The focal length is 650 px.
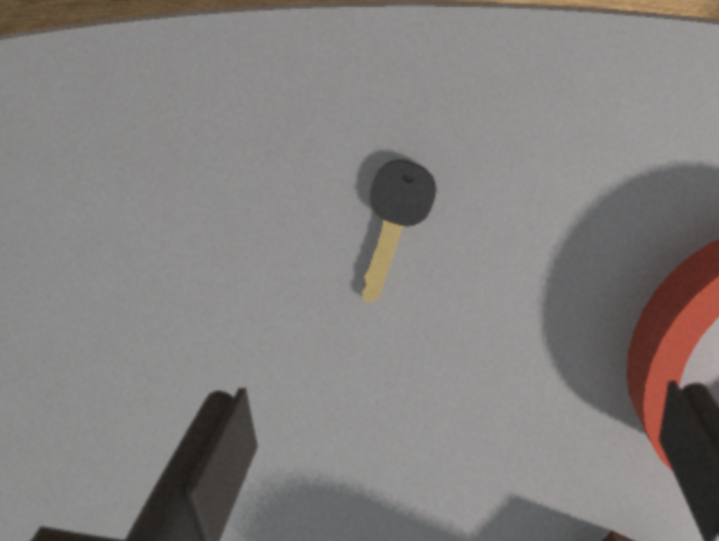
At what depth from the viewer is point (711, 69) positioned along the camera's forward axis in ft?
0.60

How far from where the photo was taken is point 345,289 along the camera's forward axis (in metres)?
0.23

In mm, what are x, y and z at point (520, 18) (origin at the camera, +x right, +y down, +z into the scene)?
(49, -80, 188)

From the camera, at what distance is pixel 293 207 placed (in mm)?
218

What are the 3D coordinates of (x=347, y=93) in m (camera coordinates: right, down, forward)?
(-0.005, -0.057, 0.203)

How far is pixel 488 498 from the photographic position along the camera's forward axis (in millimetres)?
251

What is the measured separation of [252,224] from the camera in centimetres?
22.2

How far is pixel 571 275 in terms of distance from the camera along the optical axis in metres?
0.21

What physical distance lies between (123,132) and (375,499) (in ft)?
0.57

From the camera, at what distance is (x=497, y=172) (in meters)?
0.21

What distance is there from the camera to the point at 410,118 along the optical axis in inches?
8.01

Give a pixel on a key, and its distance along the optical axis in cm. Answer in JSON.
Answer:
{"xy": [396, 214], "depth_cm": 21.2}
